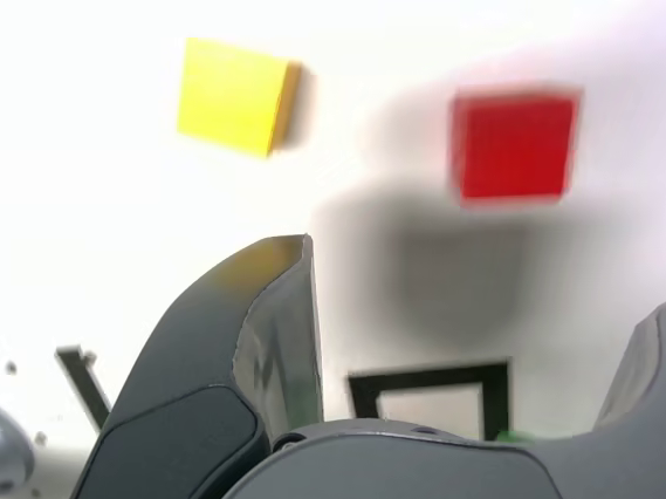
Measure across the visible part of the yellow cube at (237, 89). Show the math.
Real size ≈ 3.8 cm
Edge pixels: (223, 145), (247, 50)
Apparent size = √((247 - 223)² + (145 - 50)²) = 98 px
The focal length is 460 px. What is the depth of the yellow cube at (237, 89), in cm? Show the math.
Distance = focal length · real size / apparent size = 460 · 3.8 / 98 = 17.8 cm
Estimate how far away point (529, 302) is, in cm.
24.7
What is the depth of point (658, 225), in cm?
22.0
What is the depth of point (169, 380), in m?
0.077
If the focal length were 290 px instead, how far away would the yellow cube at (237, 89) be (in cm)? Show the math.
Distance = focal length · real size / apparent size = 290 · 3.8 / 98 = 11.2 cm
